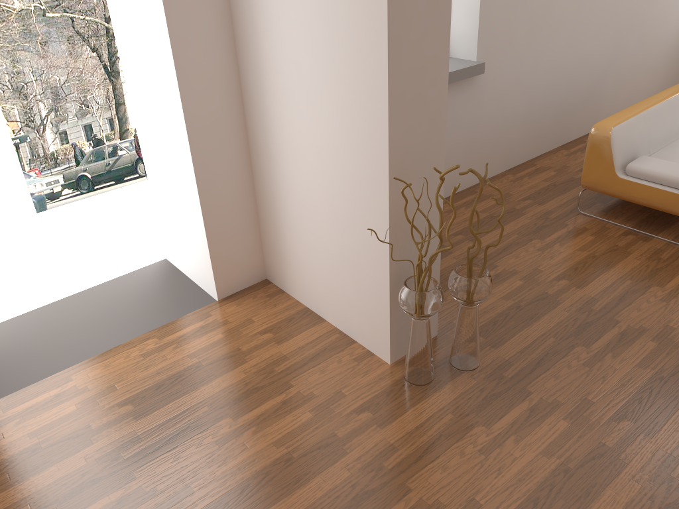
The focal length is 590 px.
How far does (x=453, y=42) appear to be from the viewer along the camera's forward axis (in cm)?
436

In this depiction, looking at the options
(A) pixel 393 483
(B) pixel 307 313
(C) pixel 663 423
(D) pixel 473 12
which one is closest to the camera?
(A) pixel 393 483

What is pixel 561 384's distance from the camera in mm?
2782

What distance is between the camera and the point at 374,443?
2.53 metres

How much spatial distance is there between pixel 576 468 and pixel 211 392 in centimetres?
166

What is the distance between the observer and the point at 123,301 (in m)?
3.94

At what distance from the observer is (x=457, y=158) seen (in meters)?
4.54

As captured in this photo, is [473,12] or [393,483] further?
[473,12]

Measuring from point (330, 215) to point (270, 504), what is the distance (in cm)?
133

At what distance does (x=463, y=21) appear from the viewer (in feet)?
13.9

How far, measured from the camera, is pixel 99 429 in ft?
8.78

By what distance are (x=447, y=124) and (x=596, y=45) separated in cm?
198

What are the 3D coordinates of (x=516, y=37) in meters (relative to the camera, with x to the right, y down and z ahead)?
(1.35, -1.65, 4.47)

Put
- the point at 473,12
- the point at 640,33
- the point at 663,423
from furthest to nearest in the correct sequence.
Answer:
the point at 640,33, the point at 473,12, the point at 663,423

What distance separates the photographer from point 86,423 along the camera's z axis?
2.71 metres

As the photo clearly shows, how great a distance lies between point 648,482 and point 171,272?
10.1 feet

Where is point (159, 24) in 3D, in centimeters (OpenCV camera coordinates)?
(-86, -110, 281)

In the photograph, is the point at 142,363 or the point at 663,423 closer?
the point at 663,423

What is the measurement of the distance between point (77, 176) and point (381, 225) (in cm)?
328

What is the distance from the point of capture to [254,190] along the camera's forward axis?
11.2ft

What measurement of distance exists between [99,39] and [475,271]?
3546 mm

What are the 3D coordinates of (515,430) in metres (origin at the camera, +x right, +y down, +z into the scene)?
(0.76, 0.76, 2.55)

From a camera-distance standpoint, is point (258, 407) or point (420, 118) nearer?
point (420, 118)
